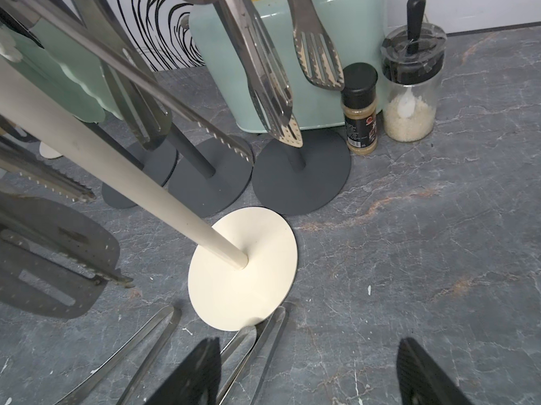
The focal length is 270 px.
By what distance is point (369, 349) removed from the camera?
243mm

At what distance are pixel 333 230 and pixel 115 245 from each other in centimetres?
21.5

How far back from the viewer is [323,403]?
23.9 cm

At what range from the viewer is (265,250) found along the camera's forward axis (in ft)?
1.08

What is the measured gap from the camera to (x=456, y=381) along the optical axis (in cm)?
20.8

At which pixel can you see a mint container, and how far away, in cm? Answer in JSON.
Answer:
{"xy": [365, 24], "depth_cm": 26.0}

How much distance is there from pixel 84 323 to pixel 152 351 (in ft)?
0.40

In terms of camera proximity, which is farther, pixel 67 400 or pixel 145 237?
pixel 145 237

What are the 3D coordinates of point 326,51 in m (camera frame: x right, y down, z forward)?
(0.046, -0.113, 0.212)

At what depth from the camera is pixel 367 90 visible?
10.25 inches

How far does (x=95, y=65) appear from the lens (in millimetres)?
250

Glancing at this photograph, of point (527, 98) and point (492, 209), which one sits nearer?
point (492, 209)

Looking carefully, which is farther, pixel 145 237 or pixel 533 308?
pixel 145 237

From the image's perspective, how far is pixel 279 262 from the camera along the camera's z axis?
0.32 meters

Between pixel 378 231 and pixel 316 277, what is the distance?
84 millimetres

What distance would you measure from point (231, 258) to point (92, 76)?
0.20 m

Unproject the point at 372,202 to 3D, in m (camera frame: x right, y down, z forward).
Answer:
(0.122, 0.000, 0.309)

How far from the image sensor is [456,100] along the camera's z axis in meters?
0.33
